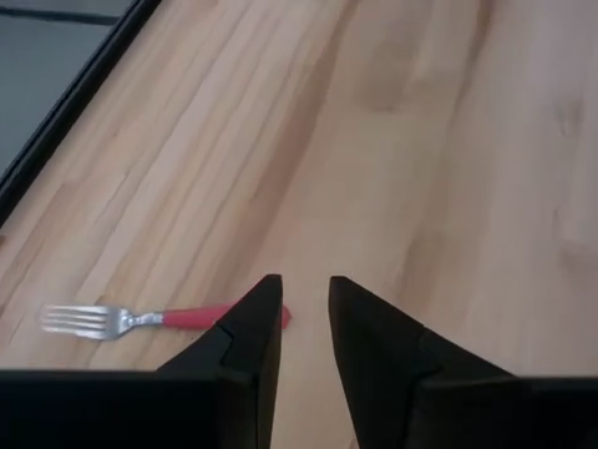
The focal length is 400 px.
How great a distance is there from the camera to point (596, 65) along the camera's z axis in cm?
35.0

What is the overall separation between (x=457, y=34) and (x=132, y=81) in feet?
1.146

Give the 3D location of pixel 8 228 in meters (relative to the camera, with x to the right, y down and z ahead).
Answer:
(-0.295, 0.004, 0.389)

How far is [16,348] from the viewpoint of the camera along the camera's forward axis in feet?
1.068

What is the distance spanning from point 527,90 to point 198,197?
29.8cm

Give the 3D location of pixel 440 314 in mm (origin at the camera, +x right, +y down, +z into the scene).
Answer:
(96, 62, 280)

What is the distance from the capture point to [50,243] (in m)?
0.370

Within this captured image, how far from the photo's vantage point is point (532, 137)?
1.081 feet

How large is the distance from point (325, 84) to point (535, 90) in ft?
0.592

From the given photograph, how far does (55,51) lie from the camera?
2.028 metres

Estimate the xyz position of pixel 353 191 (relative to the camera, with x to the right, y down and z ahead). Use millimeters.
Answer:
(44, -27, 337)

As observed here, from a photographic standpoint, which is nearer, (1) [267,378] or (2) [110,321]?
(1) [267,378]

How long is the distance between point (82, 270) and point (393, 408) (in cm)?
35.2

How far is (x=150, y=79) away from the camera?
45.1 centimetres

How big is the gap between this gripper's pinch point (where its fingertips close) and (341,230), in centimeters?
21.5

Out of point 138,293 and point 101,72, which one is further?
point 101,72

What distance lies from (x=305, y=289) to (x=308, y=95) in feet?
0.643

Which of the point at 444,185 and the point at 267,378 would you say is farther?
the point at 444,185

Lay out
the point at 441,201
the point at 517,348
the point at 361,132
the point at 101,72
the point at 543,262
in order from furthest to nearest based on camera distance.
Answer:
the point at 101,72
the point at 361,132
the point at 441,201
the point at 543,262
the point at 517,348

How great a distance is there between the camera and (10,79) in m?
2.000

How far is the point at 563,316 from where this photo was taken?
26.7cm

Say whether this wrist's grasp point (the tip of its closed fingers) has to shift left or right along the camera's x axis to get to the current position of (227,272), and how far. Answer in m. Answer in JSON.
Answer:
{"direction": "left", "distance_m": 0.062}

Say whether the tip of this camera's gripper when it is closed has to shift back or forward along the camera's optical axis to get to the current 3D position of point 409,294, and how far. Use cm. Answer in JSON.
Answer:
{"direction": "forward", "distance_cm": 18.0}

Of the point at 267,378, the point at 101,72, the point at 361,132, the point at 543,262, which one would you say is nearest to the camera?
the point at 267,378

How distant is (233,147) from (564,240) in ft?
0.907

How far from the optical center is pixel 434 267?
29.6 centimetres

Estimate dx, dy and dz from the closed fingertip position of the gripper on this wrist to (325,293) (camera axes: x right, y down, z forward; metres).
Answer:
(0.016, 0.031, 0.191)
